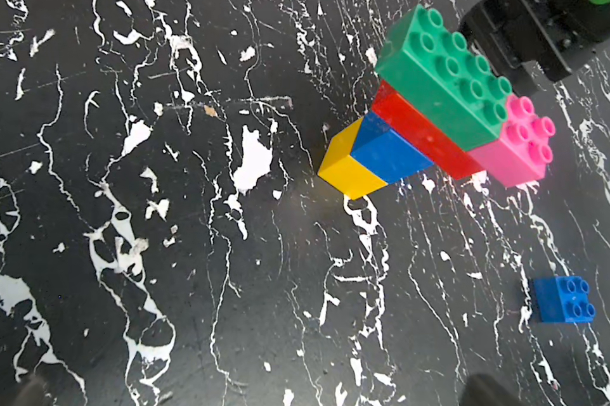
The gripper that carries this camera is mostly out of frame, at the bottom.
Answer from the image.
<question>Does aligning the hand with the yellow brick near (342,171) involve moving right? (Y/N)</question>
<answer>Y.</answer>
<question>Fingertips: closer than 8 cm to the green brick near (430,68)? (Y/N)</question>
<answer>N.</answer>
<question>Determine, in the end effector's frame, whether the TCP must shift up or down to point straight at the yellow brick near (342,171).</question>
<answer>It's down in the gripper's frame.</answer>
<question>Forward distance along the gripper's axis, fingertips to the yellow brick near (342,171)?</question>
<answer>That'd be 17.9 cm.</answer>
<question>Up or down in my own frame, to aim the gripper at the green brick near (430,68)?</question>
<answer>Move the gripper up.</answer>
